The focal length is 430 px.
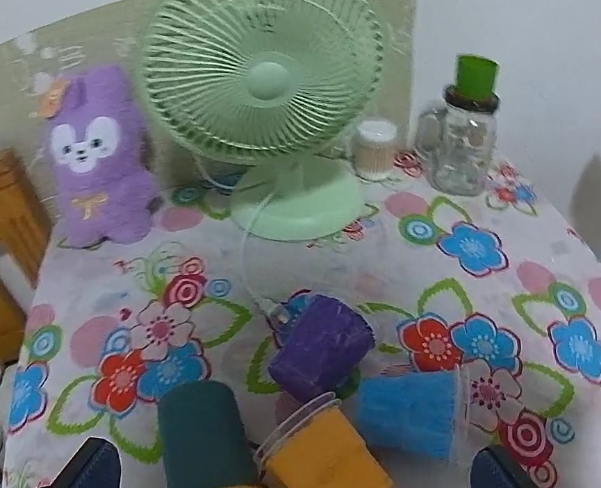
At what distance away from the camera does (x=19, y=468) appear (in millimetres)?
295

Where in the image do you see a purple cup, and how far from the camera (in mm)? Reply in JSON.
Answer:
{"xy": [321, 346], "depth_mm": 321}

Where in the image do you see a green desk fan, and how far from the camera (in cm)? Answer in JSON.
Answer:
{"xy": [269, 93], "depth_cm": 33.8}

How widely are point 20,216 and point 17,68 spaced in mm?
210

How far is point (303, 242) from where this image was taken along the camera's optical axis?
502 millimetres

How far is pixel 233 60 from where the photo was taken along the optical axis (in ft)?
1.051

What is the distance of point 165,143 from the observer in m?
0.569

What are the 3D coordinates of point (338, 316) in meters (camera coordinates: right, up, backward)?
(0.030, -0.056, -0.331)

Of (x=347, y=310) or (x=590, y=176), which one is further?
(x=590, y=176)

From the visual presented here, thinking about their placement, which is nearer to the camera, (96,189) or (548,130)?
(96,189)

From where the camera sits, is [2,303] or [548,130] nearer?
[2,303]

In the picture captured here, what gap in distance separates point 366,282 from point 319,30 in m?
0.258

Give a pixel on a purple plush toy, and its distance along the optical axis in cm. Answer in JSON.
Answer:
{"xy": [99, 162], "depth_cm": 46.2}

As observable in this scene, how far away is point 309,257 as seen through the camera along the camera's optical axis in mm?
481

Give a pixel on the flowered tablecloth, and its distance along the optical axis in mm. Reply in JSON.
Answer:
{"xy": [554, 266], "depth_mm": 456}

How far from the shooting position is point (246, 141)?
0.382 metres

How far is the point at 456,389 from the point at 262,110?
26.8 centimetres

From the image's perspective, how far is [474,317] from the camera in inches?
15.90

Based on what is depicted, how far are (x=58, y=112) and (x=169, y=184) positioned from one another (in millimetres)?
207

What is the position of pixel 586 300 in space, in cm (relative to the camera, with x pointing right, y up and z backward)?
(33.2, -5.1, -41.2)

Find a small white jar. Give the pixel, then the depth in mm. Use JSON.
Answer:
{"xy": [376, 148], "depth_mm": 561}

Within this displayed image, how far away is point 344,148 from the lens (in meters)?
0.624

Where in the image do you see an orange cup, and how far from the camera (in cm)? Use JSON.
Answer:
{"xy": [331, 468], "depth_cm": 24.6}
